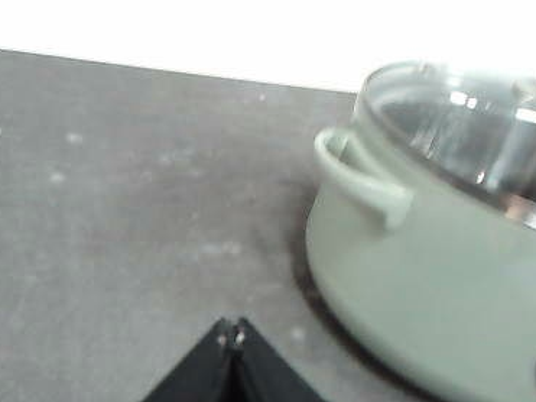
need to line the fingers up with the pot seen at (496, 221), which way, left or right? right
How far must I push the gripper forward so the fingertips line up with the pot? about 182 mm
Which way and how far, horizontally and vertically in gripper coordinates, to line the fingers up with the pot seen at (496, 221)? right: 128 mm, down: 47 mm
